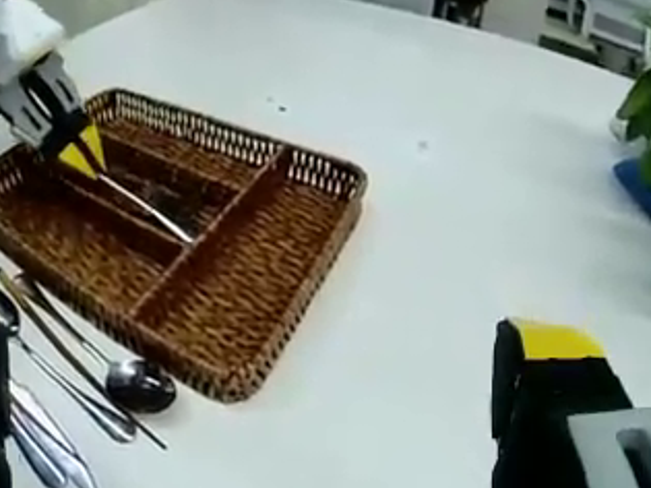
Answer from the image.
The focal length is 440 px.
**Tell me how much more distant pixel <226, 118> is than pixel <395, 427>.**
From the camera, pixel <226, 118> is more distant than pixel <395, 427> by 24.8 centimeters.

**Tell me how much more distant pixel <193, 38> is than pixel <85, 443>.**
From the camera, pixel <193, 38> is more distant than pixel <85, 443> by 48.2 centimeters.

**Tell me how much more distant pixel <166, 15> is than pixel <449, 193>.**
From the camera, pixel <166, 15> is more distant than pixel <449, 193> by 26.6 centimeters.

